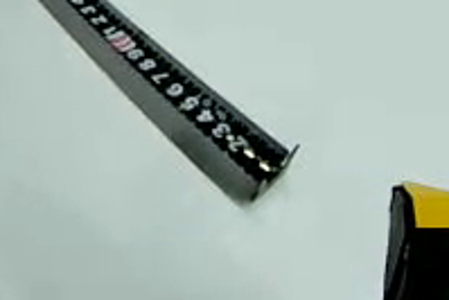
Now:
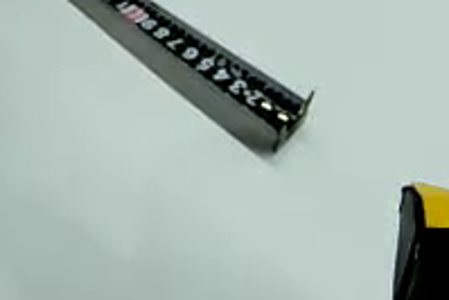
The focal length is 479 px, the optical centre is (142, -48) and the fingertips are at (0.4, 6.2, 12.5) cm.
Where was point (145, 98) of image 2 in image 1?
[127, 128]
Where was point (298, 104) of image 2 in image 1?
[282, 155]
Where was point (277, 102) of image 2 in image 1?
[259, 151]
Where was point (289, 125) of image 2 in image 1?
[270, 176]
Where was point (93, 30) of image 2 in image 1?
[78, 53]
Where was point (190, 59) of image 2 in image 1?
[174, 97]
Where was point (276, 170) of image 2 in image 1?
[254, 220]
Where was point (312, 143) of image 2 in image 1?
[292, 195]
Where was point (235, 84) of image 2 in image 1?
[219, 127]
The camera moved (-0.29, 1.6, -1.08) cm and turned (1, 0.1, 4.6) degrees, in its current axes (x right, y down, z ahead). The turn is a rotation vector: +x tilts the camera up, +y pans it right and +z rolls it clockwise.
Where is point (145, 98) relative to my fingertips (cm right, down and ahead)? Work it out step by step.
Match in image 1: (127, 128)
Lens distortion: too large to triangulate
Depth by eye ≈ 20.7 cm
Right of the camera ≈ 0.1 cm
Down from the camera ≈ 6.5 cm
Offset = (right, down, depth) − fingertips = (0.1, 6.5, 20.7) − (0.4, 6.2, 12.5) = (-0.3, 0.3, 8.2) cm
Is that point where the fingertips would close? no
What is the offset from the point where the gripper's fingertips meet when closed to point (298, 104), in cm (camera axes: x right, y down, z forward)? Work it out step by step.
Match in image 1: (282, 155)
Lens distortion: too large to triangulate
Depth by eye ≈ 18.8 cm
Right of the camera ≈ 6.6 cm
Down from the camera ≈ 6.4 cm
Offset = (right, down, depth) − fingertips = (6.6, 6.4, 18.8) − (0.4, 6.2, 12.5) = (6.2, 0.2, 6.3) cm
Is that point where the fingertips would close? no
